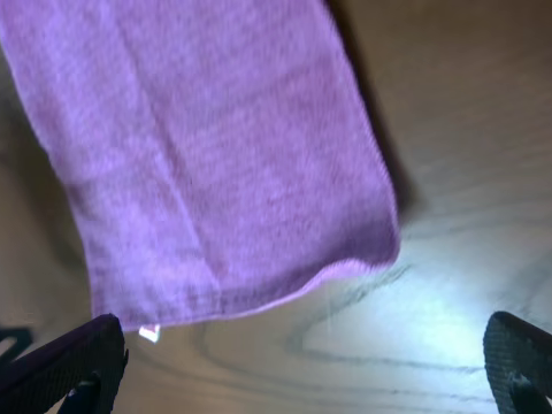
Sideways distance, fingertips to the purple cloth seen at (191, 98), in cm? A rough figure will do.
7 left
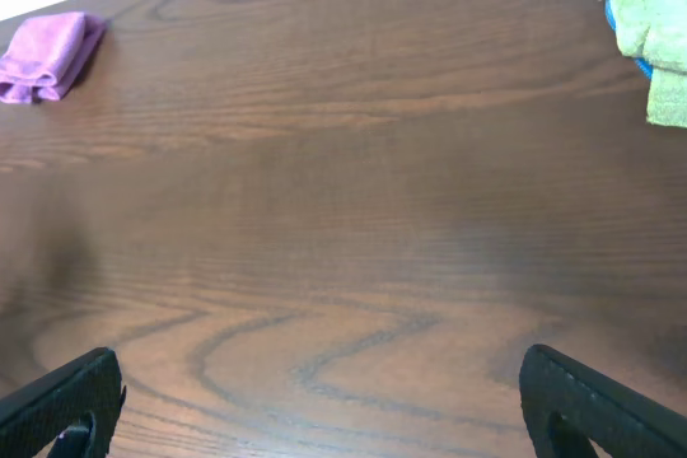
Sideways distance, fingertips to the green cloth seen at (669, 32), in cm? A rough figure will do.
24 right
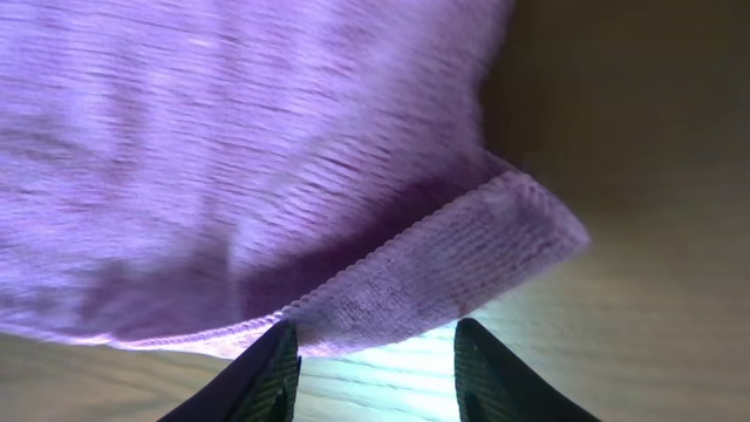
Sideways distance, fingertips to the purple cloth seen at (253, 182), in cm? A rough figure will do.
5 left
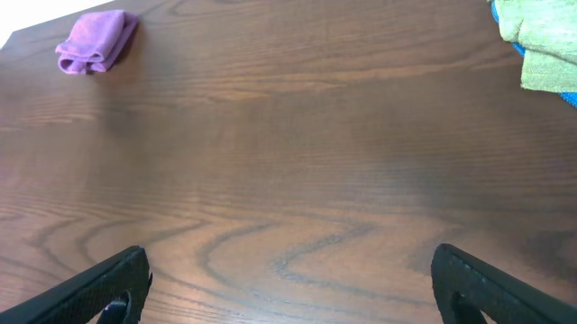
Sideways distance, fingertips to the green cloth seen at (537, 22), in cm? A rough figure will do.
24 right
